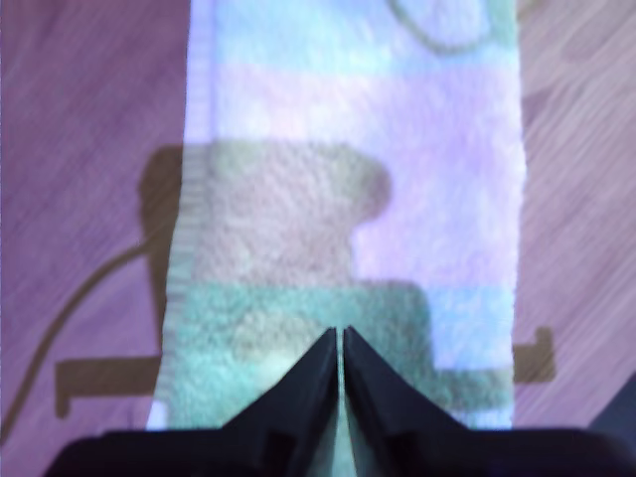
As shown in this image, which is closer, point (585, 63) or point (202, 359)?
point (202, 359)

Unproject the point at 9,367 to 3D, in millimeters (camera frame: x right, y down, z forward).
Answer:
(-116, 45, 165)

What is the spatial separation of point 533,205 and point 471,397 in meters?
0.079

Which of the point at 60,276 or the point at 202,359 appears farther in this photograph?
the point at 60,276

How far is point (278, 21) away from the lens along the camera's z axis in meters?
0.172

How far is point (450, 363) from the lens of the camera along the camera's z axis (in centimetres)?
14.8

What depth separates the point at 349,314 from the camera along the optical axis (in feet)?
0.500

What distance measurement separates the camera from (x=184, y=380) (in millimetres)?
147

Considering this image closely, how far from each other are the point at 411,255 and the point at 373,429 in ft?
0.264

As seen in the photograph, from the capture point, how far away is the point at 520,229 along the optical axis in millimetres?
175

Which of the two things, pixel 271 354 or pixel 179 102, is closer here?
pixel 271 354

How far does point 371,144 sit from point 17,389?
157 millimetres

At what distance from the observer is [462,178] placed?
0.162 m

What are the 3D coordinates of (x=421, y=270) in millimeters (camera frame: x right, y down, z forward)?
(33, 9, 154)

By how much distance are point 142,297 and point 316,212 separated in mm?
74

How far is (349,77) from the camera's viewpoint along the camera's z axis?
0.554ft

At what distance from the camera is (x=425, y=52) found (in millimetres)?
172

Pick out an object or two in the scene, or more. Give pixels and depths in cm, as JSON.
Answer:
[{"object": "towel", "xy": [348, 198], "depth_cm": 16.0}]
